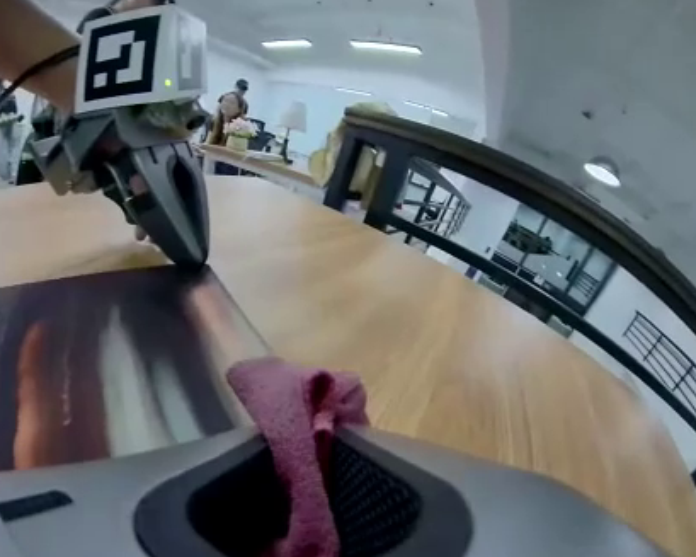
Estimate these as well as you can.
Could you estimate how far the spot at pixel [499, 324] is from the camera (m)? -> It's 0.34 m away.
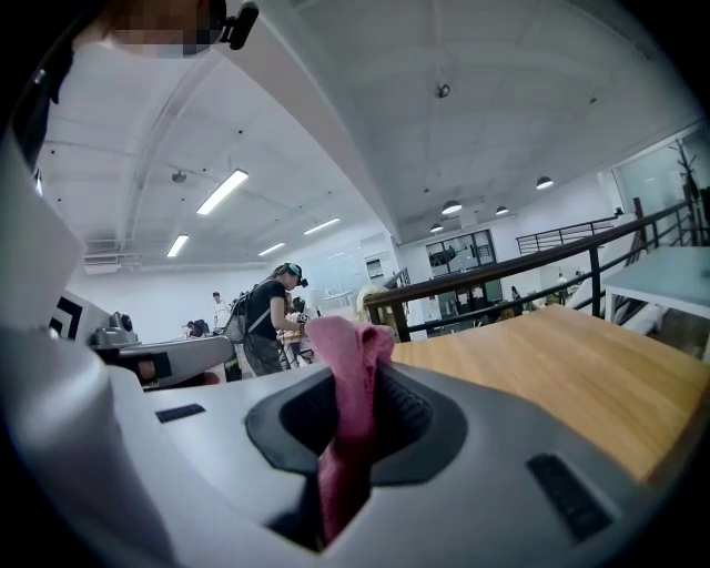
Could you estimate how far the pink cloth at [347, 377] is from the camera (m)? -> It's 0.09 m away.
